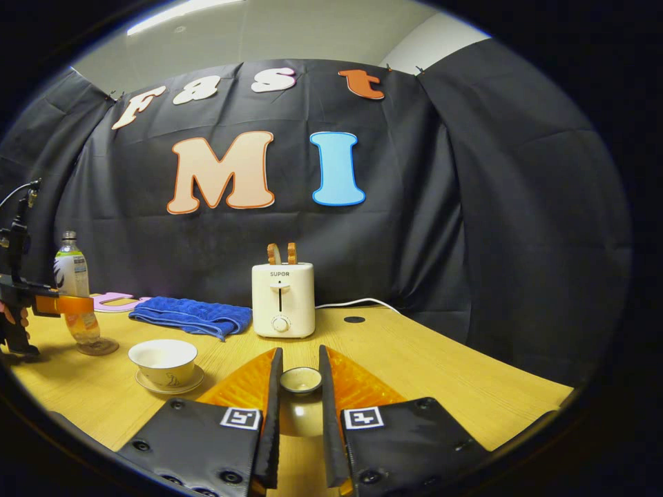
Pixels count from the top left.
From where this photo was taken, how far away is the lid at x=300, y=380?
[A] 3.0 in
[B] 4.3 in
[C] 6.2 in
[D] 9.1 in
[B]
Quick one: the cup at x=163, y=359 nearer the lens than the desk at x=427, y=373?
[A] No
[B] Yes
[B]
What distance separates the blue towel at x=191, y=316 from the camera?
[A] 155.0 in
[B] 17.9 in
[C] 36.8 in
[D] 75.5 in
[B]
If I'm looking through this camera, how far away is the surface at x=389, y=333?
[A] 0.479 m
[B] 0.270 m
[A]
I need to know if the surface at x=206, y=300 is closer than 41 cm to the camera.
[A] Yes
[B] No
[B]
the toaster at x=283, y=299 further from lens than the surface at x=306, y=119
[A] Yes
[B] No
[B]
